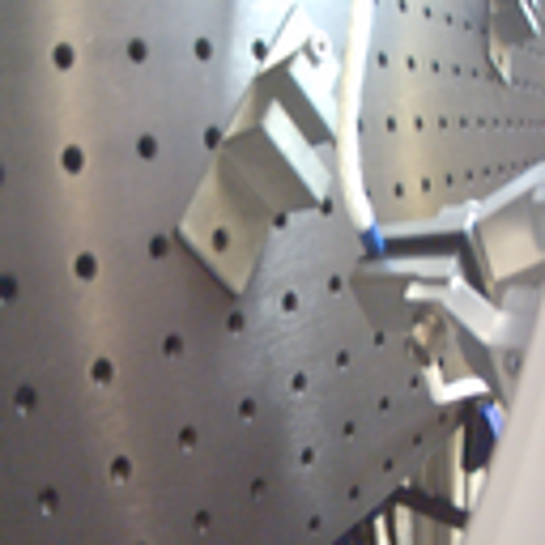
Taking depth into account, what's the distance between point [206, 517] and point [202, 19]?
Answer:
Roughly 5.3 inches in a straight line.
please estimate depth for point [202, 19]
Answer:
Around 5.8 inches.
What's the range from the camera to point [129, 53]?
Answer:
About 5.5 inches.
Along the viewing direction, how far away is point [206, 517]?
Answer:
Depth: 6.0 inches.
